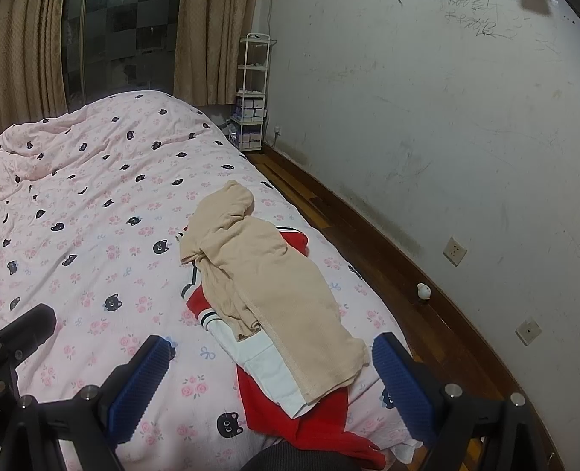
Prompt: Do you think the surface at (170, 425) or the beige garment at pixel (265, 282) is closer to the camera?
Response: the surface at (170, 425)

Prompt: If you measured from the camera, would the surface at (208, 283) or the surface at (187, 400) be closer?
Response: the surface at (187, 400)

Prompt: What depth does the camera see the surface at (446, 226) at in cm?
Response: around 92.5 cm

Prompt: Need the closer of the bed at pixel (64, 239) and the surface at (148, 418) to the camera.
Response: the surface at (148, 418)

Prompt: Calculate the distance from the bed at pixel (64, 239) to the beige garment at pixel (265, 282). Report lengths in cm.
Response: around 42.3 cm

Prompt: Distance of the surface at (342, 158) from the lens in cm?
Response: around 138.3 cm

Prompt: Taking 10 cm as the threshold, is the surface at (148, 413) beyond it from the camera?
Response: yes

